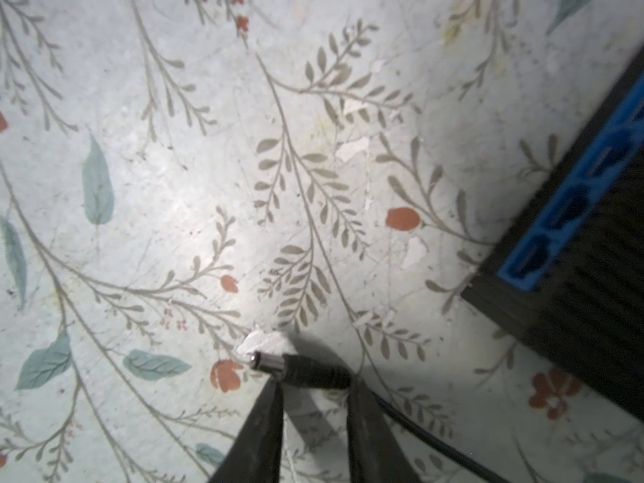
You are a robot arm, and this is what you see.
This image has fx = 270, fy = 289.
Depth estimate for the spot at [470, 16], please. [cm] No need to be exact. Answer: The camera is 8 cm from the spot at [470, 16].
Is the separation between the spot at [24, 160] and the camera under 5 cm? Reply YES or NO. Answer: NO.
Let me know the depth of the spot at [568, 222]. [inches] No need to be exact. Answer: 3 in from the camera.
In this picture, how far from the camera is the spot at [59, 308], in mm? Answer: It's roughly 94 mm from the lens.
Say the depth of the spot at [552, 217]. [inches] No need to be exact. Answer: Roughly 3 in from the viewpoint.
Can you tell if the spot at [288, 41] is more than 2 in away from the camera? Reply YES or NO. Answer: YES.
